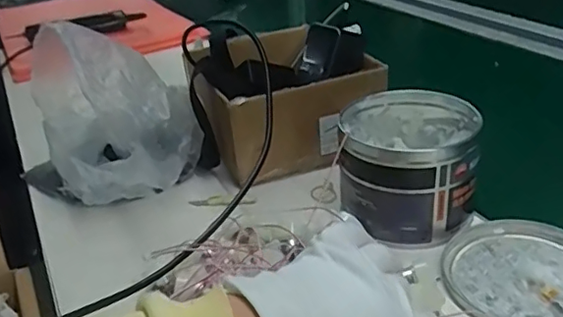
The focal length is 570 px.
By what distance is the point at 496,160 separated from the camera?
3.095 feet

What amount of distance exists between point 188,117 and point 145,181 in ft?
0.291

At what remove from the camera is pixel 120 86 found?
0.561m

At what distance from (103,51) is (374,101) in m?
0.290

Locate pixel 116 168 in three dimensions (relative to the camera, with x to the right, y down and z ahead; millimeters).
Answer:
(-168, 10, 575)

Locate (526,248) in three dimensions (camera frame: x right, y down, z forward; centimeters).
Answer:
(21.5, 8.0, 49.9)

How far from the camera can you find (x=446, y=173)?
0.479m

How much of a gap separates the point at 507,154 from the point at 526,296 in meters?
0.533

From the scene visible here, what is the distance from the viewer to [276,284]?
30.8 cm

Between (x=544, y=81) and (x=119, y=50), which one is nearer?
(x=119, y=50)

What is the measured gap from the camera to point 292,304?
296mm

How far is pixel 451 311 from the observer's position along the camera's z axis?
432 mm

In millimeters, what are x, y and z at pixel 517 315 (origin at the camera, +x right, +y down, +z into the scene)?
(180, 120, 433)

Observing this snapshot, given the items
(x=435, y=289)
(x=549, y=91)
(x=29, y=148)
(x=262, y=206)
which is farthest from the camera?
(x=29, y=148)

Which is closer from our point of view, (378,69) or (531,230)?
(531,230)

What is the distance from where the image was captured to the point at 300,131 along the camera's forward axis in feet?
2.027

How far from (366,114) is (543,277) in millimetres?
225

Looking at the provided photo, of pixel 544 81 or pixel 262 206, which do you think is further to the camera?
pixel 544 81

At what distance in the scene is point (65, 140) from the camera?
0.608 m

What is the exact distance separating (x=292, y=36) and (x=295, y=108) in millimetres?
180

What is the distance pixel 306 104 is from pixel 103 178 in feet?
0.734

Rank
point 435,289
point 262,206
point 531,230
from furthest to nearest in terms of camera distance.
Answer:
point 262,206 → point 531,230 → point 435,289

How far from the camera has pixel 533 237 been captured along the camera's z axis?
1.672 ft
